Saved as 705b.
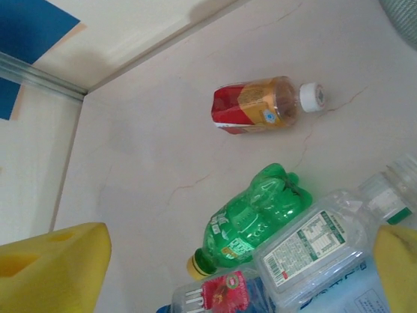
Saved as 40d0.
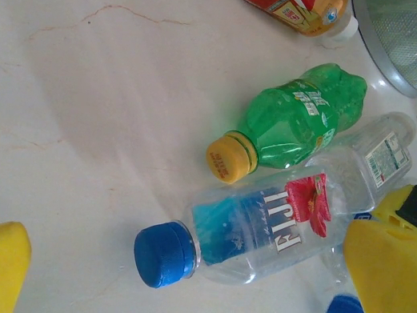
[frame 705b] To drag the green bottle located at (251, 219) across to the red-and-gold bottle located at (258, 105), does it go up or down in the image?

Up.

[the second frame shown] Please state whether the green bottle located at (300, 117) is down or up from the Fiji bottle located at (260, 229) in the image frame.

Up.

